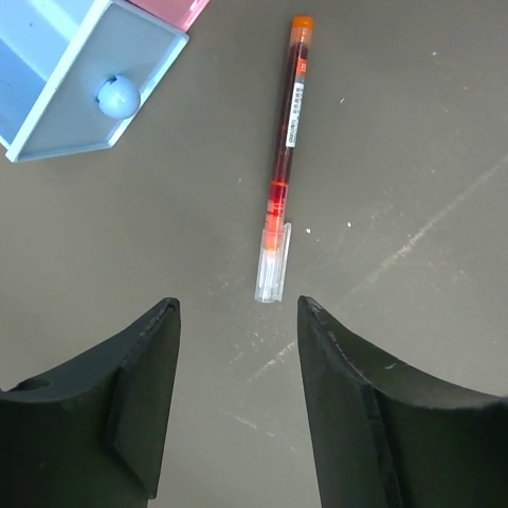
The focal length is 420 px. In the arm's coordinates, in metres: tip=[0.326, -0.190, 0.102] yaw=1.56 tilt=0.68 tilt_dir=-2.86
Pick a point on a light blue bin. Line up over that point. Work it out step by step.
Light blue bin: at (50, 101)
Where the gripper would land: (271, 258)
Error right in the picture ≈ -0.072 m
Error up in the picture ≈ 0.074 m
Picture right, in the arm's axes = (cos(yaw), sin(yaw)) = (cos(1.56), sin(1.56)) = (0.011, 1.000)
Picture up, in the arm's axes = (-sin(yaw), cos(yaw)) = (-1.000, 0.011)
Move = error right × picture right + error up × picture up = -0.072 × (0.011, 1.000) + 0.074 × (-1.000, 0.011) = (-0.075, -0.071) m
Goal = tip + move = (0.326, -0.190) + (-0.075, -0.071) = (0.251, -0.261) m
Length of the move = √((-0.075)² + (-0.071)²) = 0.103 m
Lined up before moving (within 0.02 m)? 0.103 ≥ 0.02, so no
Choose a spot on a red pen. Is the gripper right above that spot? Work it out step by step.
Red pen: at (284, 139)
Where the gripper would land: (271, 258)
Error right in the picture ≈ 0.006 m
Error up in the picture ≈ 0.062 m
Picture right, in the arm's axes = (cos(yaw), sin(yaw)) = (cos(1.56), sin(1.56)) = (0.011, 1.000)
Picture up, in the arm's axes = (-sin(yaw), cos(yaw)) = (-1.000, 0.011)
Move = error right × picture right + error up × picture up = 0.006 × (0.011, 1.000) + 0.062 × (-1.000, 0.011) = (-0.062, 0.007) m
Goal = tip + move = (0.326, -0.190) + (-0.062, 0.007) = (0.264, -0.183) m
Length of the move = √((-0.062)² + 0.007²) = 0.062 m
Lined up (within 0.02 m)? 0.062 ≥ 0.02, so no
